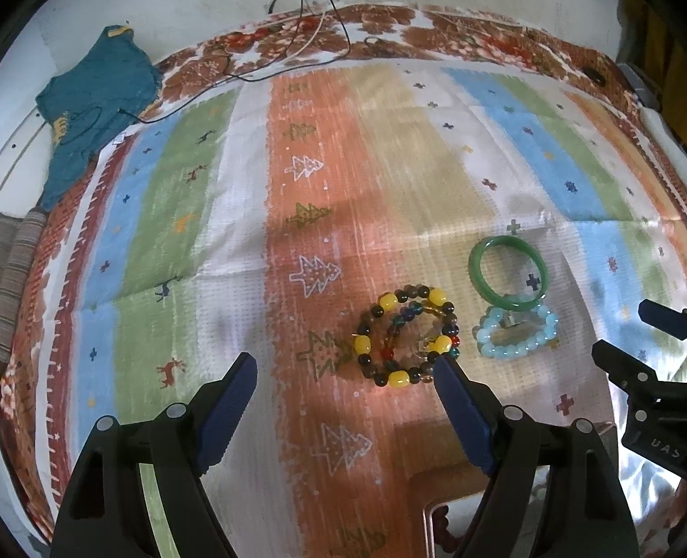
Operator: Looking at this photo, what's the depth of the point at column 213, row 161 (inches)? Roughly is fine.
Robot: around 12 in
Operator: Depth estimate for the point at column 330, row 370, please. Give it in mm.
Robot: around 190 mm
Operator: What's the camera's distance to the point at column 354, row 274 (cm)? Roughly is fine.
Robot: around 22 cm
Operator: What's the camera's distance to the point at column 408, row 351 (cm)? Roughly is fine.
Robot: around 20 cm
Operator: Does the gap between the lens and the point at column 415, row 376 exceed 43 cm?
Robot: nope
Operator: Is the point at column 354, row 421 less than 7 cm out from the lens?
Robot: nope
